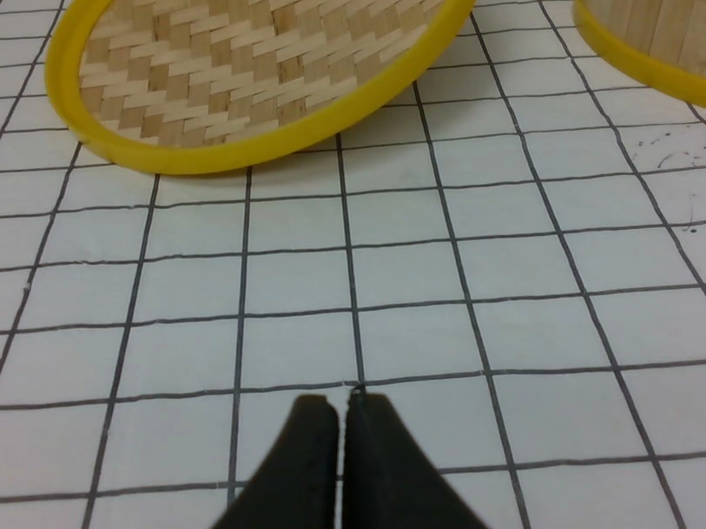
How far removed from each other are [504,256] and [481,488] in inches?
4.61

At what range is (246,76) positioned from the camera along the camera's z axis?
44.6 cm

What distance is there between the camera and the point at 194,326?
32.1 centimetres

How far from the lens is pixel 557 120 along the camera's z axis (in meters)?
0.42

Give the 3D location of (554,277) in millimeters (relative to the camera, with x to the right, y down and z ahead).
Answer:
(85, 5, 336)

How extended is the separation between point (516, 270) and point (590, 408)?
0.246ft

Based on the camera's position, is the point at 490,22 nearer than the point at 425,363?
No

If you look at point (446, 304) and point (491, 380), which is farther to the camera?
point (446, 304)

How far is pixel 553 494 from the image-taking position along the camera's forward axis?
26.1 centimetres

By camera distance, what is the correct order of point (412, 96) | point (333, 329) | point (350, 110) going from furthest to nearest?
point (412, 96)
point (350, 110)
point (333, 329)

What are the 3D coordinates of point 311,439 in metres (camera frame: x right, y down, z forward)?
(-0.005, 0.022, 0.098)

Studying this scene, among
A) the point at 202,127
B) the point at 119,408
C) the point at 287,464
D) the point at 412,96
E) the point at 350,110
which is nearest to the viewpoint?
the point at 287,464

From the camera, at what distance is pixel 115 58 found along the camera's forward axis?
1.532 feet

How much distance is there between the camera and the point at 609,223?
1.183ft

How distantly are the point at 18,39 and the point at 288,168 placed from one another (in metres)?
0.24

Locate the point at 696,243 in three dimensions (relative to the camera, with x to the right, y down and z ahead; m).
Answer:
(0.150, -0.009, 0.349)

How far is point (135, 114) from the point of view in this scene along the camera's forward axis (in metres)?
0.43

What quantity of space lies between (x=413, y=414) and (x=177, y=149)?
7.36 inches

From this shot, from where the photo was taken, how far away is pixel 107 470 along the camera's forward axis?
0.27 metres

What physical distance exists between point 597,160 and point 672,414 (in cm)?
15.5

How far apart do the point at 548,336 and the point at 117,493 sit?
0.17 metres

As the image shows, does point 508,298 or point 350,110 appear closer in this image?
point 508,298

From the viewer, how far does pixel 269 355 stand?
30.9 cm
